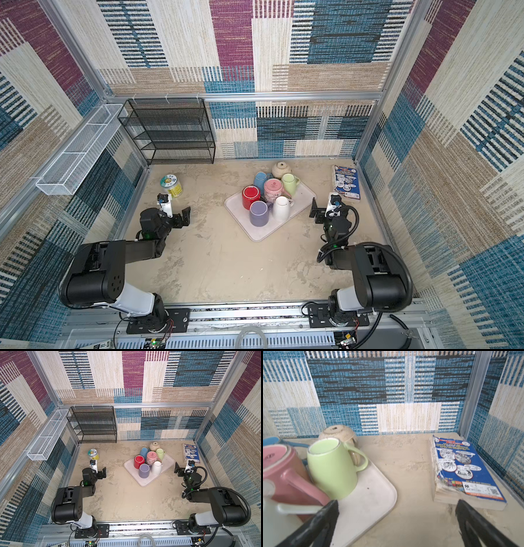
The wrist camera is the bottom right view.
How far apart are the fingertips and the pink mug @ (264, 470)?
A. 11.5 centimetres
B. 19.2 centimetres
B
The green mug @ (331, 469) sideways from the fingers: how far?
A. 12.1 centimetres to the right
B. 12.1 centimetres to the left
B
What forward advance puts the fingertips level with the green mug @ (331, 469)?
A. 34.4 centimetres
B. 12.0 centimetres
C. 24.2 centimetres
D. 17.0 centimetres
B
